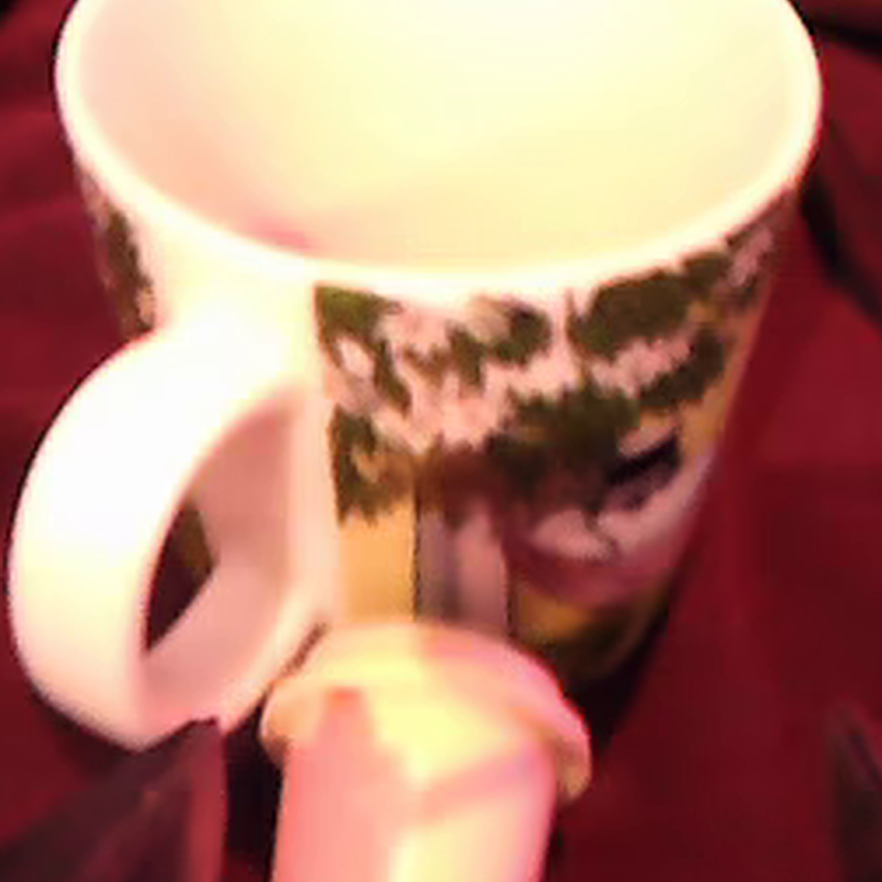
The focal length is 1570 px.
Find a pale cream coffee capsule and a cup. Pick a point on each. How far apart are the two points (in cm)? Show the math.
Pale cream coffee capsule: pixel (425, 747), depth ~ 16.6 cm
Cup: pixel (439, 145), depth ~ 21.6 cm
Gap in the image plane ~ 7.2 cm
Depth gap = 21.6 - 16.6 = 5.0 cm
Total distance = sqrt(gap in the image plane**2 + depth gap**2) = sqrt(7.2**2 + 5.0**2) = 8.8 cm
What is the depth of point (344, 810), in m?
0.16
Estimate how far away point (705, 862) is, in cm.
18.6
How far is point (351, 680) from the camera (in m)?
0.17
